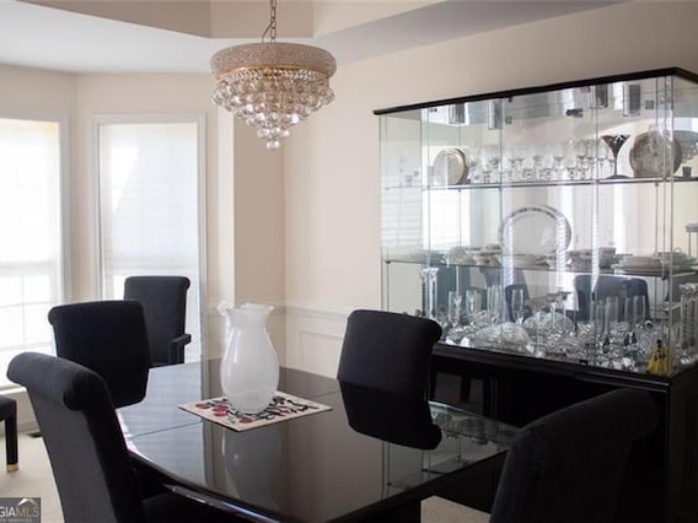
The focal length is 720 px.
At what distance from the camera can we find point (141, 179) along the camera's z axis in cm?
503

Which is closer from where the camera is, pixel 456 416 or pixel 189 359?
pixel 456 416

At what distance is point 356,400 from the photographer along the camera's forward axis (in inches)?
109

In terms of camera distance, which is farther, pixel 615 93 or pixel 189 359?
pixel 189 359

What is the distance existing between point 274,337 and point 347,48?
6.75 ft

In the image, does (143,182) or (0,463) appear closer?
(0,463)

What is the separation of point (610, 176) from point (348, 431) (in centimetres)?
166

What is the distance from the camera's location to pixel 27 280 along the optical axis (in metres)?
4.83

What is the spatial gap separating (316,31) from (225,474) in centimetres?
268

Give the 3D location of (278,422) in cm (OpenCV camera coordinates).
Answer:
(-24, 55, 244)

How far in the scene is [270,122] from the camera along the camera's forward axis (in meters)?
2.81

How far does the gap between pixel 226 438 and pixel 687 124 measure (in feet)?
7.28

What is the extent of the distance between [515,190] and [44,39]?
2.67 m

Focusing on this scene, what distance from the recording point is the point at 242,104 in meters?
2.78

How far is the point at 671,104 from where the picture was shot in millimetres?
2868

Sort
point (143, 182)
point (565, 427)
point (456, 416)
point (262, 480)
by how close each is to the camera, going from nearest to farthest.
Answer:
point (565, 427) → point (262, 480) → point (456, 416) → point (143, 182)

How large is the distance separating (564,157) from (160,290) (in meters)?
2.68

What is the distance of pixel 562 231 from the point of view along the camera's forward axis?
3317 mm

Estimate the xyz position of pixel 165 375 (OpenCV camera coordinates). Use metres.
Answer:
(-0.81, 0.50, 3.20)

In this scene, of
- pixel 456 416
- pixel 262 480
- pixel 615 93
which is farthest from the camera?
pixel 615 93

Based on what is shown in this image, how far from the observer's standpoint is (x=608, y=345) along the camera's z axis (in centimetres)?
312

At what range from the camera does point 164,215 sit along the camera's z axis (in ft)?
16.6

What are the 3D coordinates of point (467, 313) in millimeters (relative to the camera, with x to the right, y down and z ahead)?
(608, 268, 3694)
